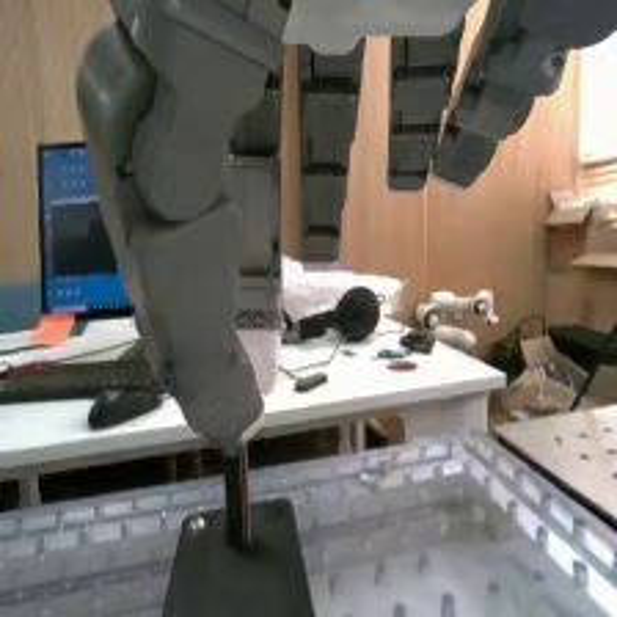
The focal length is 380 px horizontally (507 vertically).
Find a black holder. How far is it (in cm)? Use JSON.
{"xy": [241, 571], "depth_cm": 19.3}
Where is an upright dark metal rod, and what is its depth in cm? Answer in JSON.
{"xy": [238, 499], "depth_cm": 20.9}
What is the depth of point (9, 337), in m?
1.117
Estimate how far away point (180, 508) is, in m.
0.262
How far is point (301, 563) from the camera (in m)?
0.196
